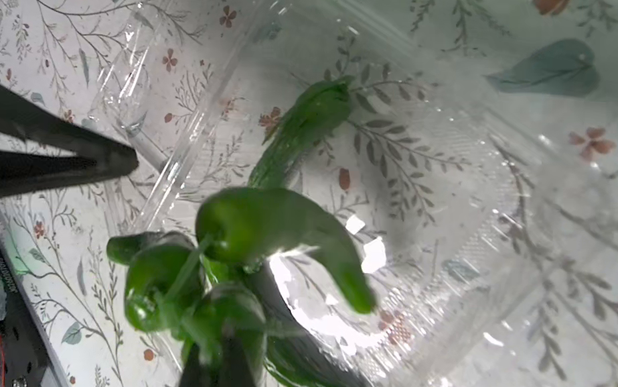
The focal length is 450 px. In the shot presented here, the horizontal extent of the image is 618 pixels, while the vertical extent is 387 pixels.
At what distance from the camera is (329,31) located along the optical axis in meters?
0.220

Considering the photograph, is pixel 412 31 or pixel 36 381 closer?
pixel 412 31

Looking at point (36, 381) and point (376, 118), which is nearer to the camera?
point (376, 118)

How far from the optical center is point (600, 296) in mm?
180

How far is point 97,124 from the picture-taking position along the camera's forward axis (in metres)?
0.329

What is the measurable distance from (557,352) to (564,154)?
6.4 cm

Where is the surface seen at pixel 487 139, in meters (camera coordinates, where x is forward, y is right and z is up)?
(0.192, 0.067, 0.021)

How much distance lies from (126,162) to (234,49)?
0.100 meters

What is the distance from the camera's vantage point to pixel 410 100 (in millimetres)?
204

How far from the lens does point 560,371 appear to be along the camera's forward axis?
0.621 ft

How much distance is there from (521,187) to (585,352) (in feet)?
0.175

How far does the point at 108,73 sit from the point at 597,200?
0.976 ft

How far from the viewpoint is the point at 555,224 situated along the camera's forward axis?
7.25 inches

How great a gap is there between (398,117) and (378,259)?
60mm

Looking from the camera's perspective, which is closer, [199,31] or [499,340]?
[499,340]

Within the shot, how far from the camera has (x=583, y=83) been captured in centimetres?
17.4

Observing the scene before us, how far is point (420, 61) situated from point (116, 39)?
0.747 ft

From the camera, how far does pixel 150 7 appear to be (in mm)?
287

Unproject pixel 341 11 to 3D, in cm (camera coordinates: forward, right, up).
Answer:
(21.6, 1.5, 8.3)

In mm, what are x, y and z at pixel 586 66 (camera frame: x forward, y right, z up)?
(173, 94, 43)

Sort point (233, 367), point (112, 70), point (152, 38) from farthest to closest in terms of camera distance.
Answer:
point (112, 70) > point (152, 38) > point (233, 367)

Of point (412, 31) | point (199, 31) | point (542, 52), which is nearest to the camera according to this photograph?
point (542, 52)

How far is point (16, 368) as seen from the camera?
0.390 meters
